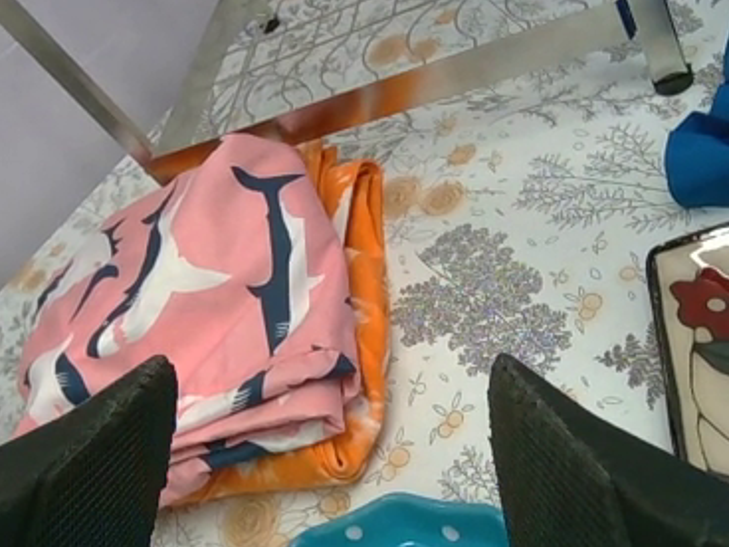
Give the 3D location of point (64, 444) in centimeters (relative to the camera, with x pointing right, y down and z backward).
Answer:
(-3.8, 2.2, -9.7)

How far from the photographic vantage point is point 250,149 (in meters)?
0.510

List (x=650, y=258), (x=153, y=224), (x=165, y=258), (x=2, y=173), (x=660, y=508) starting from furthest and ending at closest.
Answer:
(x=2, y=173) → (x=153, y=224) → (x=165, y=258) → (x=650, y=258) → (x=660, y=508)

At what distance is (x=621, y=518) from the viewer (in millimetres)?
82

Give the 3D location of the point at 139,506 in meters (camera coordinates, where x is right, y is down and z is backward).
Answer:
(-0.036, 0.037, -0.122)

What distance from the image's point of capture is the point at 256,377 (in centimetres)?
40.5

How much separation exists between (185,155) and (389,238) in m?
0.174

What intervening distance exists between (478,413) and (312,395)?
0.089 metres

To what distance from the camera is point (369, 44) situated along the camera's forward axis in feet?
2.278

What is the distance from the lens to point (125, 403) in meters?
0.115

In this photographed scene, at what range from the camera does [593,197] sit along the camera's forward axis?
46.0cm

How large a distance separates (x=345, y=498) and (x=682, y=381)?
18.4 centimetres

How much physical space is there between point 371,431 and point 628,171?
212 mm

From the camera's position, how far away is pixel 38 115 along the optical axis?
0.789m

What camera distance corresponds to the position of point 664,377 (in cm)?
35.7

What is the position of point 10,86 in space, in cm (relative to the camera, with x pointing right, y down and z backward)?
(-35.5, -18.8, -76.3)

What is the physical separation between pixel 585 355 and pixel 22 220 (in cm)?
64.0

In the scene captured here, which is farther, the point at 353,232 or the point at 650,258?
the point at 353,232

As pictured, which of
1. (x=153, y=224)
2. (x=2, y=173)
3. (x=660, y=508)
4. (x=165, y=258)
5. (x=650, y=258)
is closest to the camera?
(x=660, y=508)

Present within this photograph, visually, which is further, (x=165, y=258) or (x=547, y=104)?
(x=547, y=104)

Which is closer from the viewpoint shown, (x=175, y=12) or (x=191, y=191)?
(x=191, y=191)

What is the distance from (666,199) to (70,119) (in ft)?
2.036

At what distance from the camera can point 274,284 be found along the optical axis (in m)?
0.461
